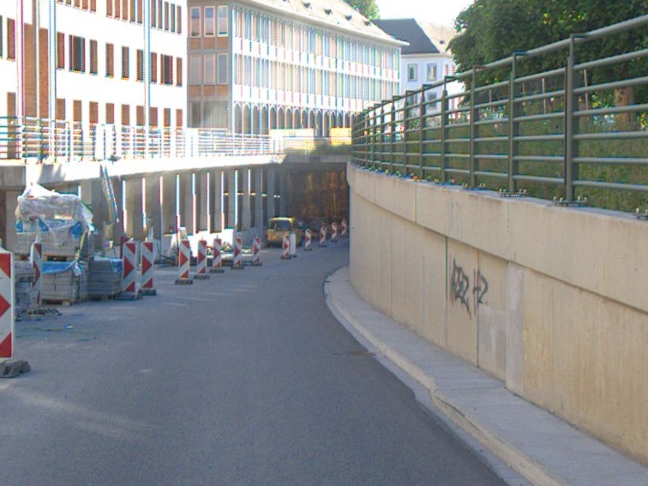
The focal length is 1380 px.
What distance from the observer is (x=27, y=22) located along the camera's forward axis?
75233mm

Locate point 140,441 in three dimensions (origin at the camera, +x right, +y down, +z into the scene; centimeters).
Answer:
(-127, 131, 951)

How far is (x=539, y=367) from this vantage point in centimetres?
1097

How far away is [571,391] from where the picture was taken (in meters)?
10.0

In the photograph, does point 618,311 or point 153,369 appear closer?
point 618,311

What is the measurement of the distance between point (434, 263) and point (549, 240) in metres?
6.61

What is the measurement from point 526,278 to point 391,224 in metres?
11.1

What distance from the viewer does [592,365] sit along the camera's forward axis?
9429mm

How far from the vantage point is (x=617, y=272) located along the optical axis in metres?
8.88

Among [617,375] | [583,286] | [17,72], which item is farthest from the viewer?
[17,72]

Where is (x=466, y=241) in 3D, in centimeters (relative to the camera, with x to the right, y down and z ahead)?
(144, -2, 1417)

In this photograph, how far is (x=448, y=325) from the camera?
1598cm

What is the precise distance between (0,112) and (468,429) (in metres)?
63.6

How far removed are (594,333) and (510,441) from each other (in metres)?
0.89

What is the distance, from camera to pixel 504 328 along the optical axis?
1272 cm

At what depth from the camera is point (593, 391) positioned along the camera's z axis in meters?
9.48

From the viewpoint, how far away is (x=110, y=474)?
8.25 metres

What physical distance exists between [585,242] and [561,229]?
0.56 meters

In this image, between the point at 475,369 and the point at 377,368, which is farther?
the point at 377,368

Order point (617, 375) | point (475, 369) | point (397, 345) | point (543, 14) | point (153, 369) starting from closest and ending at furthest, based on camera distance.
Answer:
point (617, 375), point (475, 369), point (153, 369), point (397, 345), point (543, 14)

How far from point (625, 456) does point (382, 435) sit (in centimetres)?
206

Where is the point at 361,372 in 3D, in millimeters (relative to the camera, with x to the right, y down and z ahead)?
(379, 1278, 14438)

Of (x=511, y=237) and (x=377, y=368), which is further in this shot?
(x=377, y=368)
